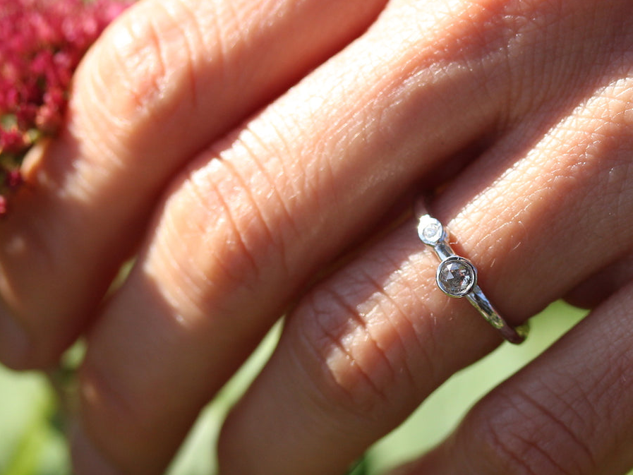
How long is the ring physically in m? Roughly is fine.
0.02 meters
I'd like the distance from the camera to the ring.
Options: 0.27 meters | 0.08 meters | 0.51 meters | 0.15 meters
0.15 meters
